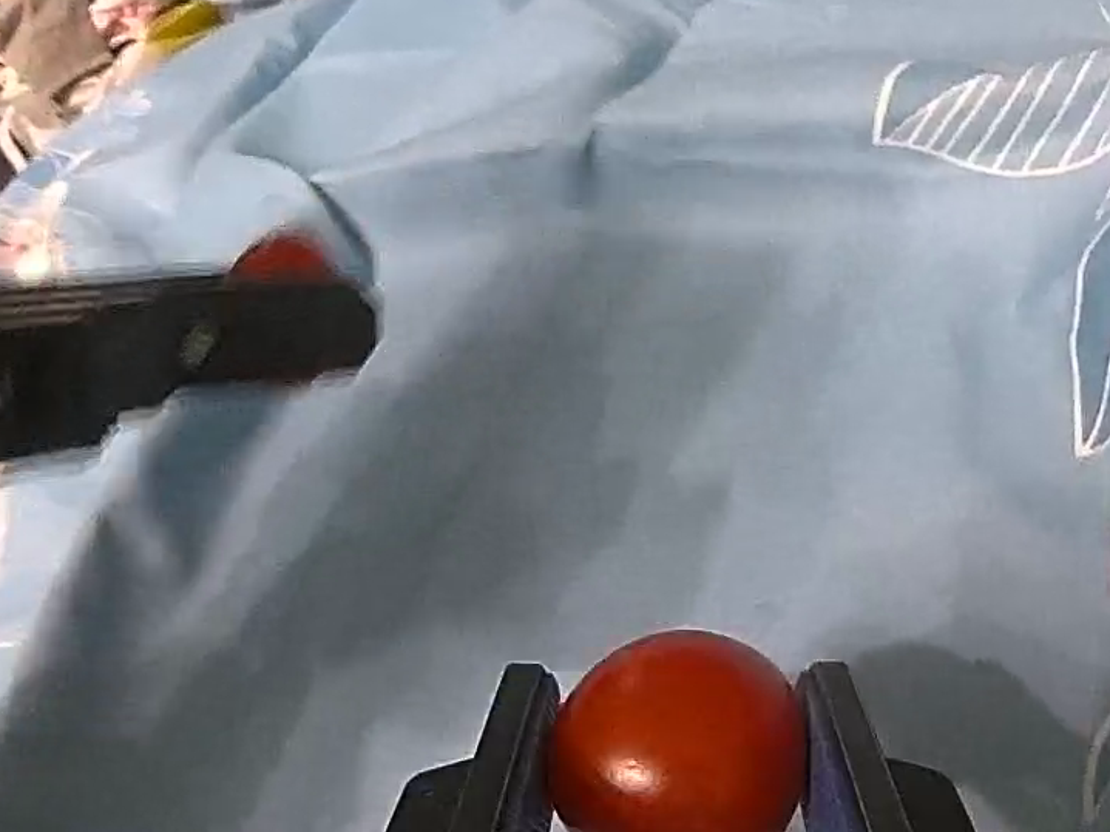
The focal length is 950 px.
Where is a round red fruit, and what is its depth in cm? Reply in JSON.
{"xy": [676, 760], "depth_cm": 10.0}
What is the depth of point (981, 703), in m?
0.163
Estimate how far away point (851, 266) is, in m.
0.238
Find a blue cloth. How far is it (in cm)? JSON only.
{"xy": [835, 128], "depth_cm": 23.9}
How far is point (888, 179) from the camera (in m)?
0.237
